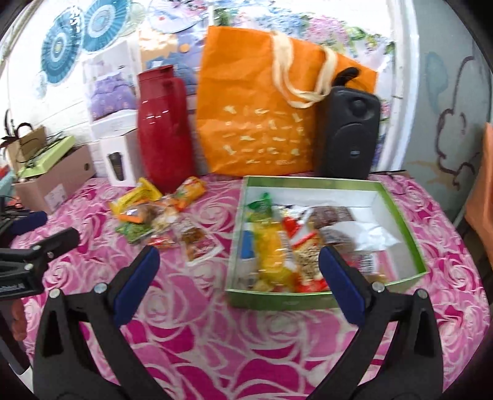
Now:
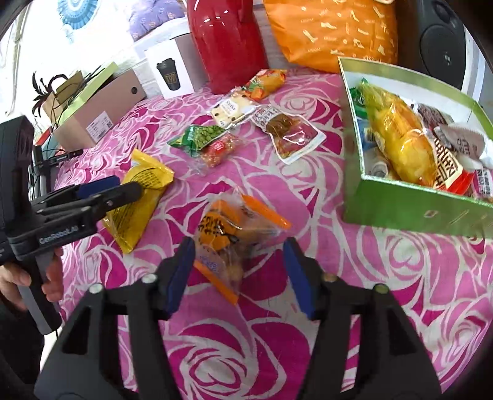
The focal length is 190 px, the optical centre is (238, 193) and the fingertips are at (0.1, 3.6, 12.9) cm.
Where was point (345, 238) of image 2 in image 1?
[233, 318]
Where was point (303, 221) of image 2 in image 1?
[202, 308]
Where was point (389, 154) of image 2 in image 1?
[261, 265]
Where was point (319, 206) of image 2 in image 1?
[214, 298]
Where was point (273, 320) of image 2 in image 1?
[187, 364]
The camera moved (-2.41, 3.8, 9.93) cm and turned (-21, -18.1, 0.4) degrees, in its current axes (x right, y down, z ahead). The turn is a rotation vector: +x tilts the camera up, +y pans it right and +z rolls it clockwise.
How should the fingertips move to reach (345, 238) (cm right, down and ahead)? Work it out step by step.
In image 1: (233, 318)
Lens distortion: too large to triangulate
Depth by eye ~ 13.4 cm
Right of the camera ~ 8.8 cm
Down from the camera ~ 3.6 cm
From the fingertips = (right, down, depth) - fingertips = (8.8, 3.6, 13.4) - (0.1, 3.6, 12.9) = (8.7, 0.0, 0.5) cm
If I closed now, would that point be between the fingertips? no
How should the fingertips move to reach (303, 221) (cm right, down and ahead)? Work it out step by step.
In image 1: (202, 308)
Lens distortion: too large to triangulate
Depth by eye ~ 15.2 cm
Right of the camera ~ 5.5 cm
Down from the camera ~ 2.3 cm
From the fingertips = (right, down, depth) - fingertips = (5.5, 2.3, 15.2) - (0.1, 3.6, 12.9) = (5.4, -1.3, 2.3) cm
If I closed now, would that point be between the fingertips? no
